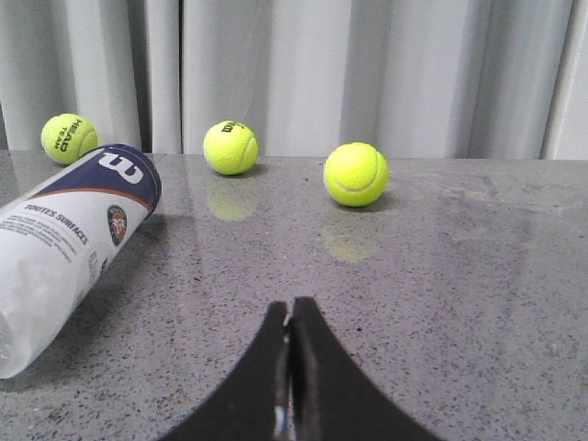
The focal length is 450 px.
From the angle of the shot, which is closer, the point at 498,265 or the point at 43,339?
the point at 43,339

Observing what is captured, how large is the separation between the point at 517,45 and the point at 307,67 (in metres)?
0.288

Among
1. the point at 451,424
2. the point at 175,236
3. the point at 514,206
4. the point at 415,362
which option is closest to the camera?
the point at 451,424

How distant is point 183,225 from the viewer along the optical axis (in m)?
0.426

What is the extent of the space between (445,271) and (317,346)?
0.945 feet

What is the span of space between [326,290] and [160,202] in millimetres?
235

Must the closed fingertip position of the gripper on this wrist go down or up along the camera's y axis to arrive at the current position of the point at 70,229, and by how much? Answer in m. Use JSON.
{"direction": "up", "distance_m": 0.020}

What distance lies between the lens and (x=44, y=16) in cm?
62.6

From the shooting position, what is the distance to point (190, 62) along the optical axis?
2.018ft

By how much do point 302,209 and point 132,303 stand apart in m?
0.212

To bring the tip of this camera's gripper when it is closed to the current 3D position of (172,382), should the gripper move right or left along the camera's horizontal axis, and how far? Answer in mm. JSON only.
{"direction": "left", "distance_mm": 65}

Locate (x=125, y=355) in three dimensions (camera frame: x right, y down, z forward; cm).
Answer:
(-9.4, 8.2, 25.7)

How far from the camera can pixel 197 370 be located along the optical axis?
0.807 feet

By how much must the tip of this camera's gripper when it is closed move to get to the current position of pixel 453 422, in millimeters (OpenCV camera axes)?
(74, 69, 100)

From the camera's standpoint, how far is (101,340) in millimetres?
269

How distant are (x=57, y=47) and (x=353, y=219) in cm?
49.2

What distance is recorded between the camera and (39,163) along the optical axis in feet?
1.991

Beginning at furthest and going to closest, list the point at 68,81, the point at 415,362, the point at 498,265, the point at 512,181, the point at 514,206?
1. the point at 68,81
2. the point at 512,181
3. the point at 514,206
4. the point at 498,265
5. the point at 415,362

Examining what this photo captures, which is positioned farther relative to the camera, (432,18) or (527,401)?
(432,18)

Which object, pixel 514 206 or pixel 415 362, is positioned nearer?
pixel 415 362

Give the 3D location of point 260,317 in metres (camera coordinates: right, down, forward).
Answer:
(-0.020, 0.069, 0.291)

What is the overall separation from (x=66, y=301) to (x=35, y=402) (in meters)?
0.051

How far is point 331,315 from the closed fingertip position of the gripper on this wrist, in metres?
0.183

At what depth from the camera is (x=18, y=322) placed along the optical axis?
0.219 m

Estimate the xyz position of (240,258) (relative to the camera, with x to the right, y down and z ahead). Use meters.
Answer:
(-0.041, 0.039, 0.365)

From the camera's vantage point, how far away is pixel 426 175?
59.3 centimetres

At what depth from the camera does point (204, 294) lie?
1.035ft
